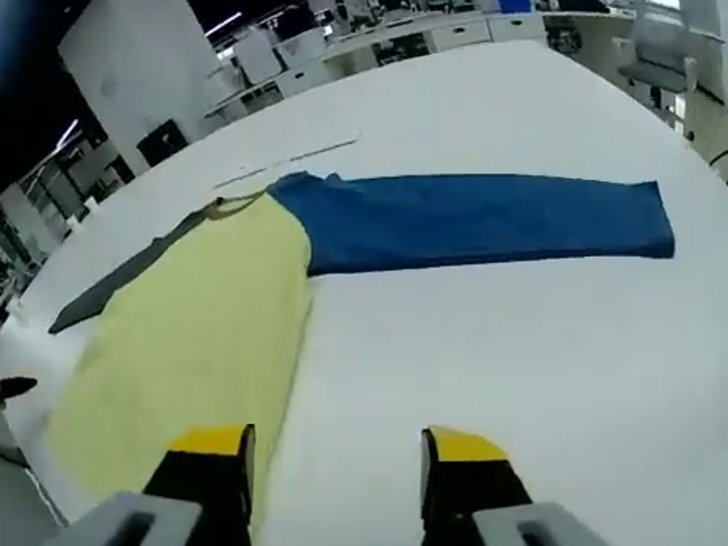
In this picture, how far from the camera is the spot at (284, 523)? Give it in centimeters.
I'd say 13.0 cm.
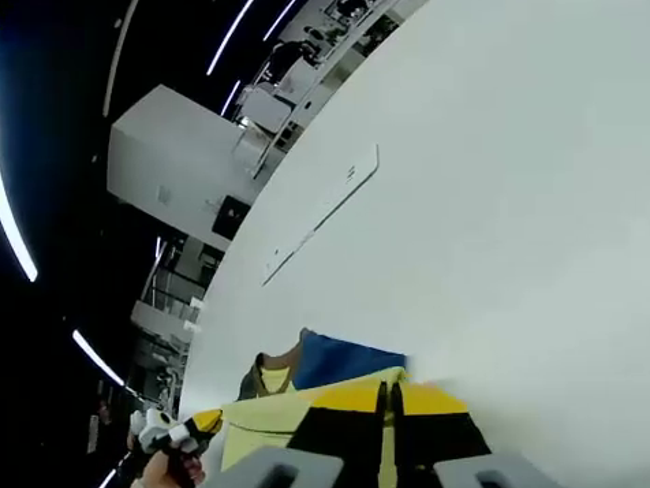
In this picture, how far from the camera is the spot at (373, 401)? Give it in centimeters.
I'd say 9.2 cm.
